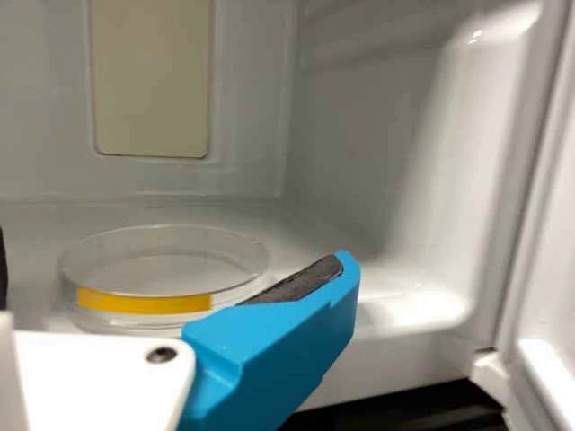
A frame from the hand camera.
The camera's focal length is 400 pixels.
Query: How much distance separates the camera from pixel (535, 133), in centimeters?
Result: 12.5 cm from the camera.
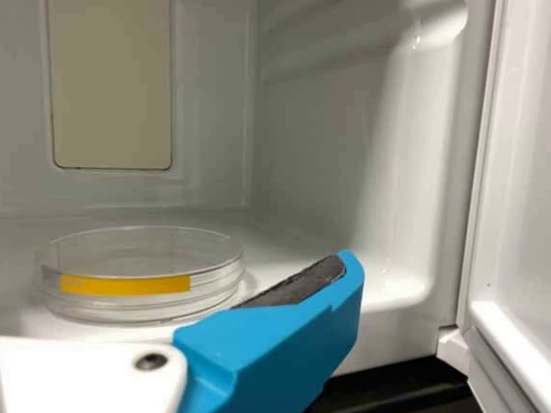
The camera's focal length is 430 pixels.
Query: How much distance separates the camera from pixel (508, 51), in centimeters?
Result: 13.5 cm from the camera.
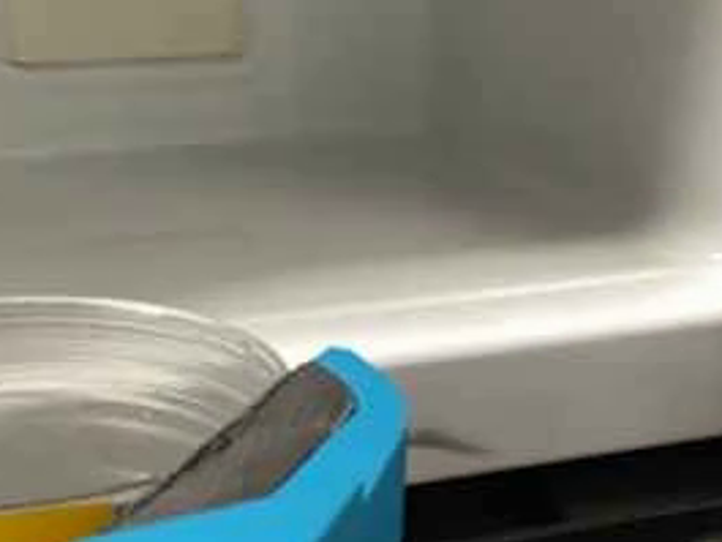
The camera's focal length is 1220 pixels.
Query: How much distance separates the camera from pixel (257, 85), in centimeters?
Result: 48.8 cm from the camera.
